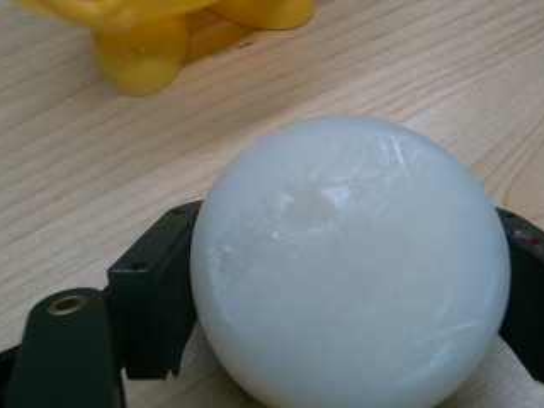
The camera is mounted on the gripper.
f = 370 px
**Question:** Need to know the nearer one: the spot at pixel <140, 109> or the spot at pixel <313, 383>.
**Answer:** the spot at pixel <313, 383>

**Question:** Estimate depth: the yellow-orange bowl at <164, 33>.
**Answer:** 13.1 cm

**Question:** What's the z-distance of the spot at pixel <177, 272> from the camera?
**Answer:** 7.6 cm

**Question:** Would you say the ball at <351, 262> sits under 3 cm away from the camera? Write 1 for yes and 0 for no.
**Answer:** 0

